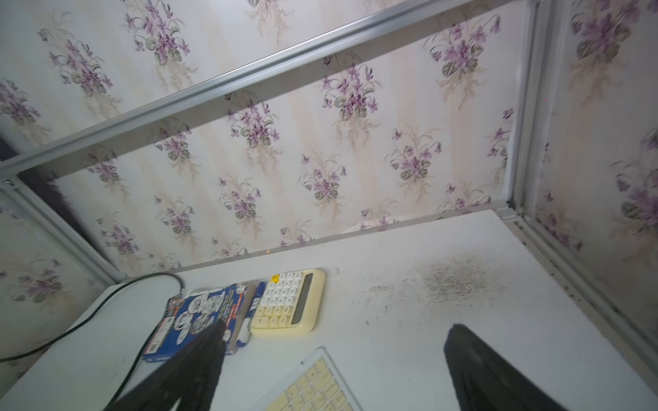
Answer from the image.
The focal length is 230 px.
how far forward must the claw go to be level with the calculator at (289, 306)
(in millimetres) 245mm along the approach axis.
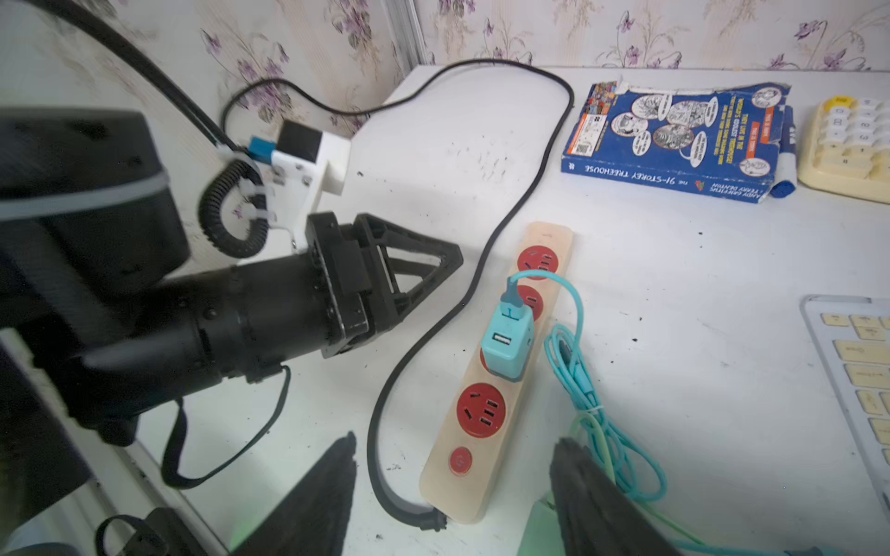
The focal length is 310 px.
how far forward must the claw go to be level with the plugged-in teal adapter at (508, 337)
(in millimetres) 109mm along the approach axis.
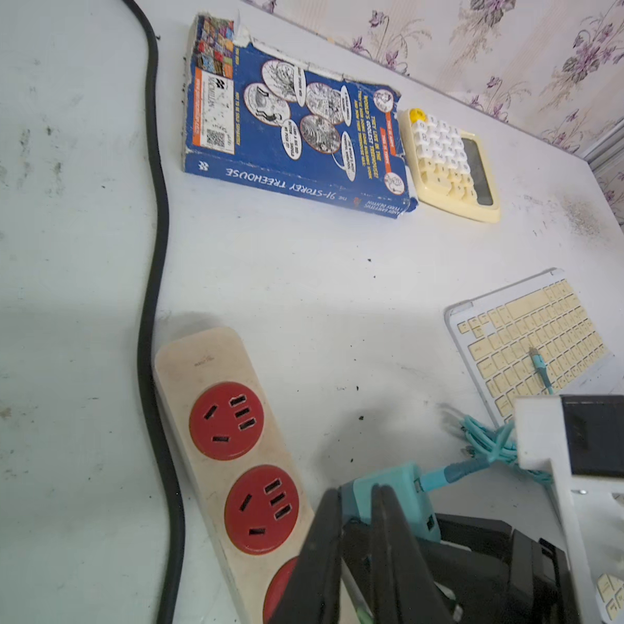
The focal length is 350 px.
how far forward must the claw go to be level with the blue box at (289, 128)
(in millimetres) 259mm along the approach axis.
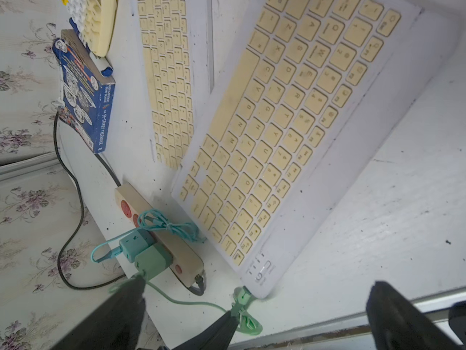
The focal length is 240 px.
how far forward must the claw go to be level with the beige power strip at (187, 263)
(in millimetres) 236mm along the approach axis.
